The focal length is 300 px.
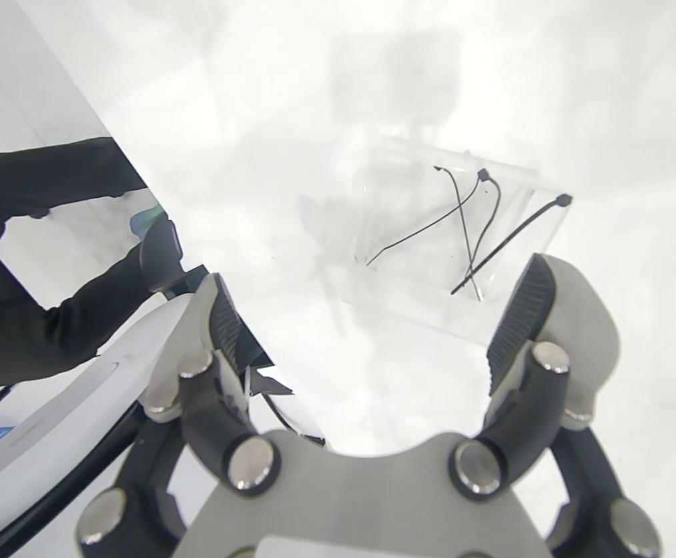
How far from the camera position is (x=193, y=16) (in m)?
0.16

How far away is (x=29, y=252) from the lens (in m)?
1.43

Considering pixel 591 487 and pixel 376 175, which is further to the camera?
pixel 376 175

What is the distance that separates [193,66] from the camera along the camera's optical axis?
7.01 inches

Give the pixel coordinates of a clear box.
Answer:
(394,192)

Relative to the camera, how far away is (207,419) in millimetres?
75

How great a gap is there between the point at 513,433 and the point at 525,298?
0.05 metres

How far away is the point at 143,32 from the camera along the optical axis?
17.7 centimetres

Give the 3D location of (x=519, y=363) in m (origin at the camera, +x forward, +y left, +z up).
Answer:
(0.076, -0.048, -0.022)

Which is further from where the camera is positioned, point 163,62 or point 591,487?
point 163,62

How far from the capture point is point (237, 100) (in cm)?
18.0

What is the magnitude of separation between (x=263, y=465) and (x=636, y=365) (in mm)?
248

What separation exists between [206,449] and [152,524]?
0.02 metres

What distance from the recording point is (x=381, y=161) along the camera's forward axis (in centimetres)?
17.2

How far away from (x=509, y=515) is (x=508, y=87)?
170 mm

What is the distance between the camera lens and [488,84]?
0.448 feet

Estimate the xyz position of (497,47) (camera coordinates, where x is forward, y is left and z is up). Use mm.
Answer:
(128, -78, 113)

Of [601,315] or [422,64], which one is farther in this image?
[422,64]
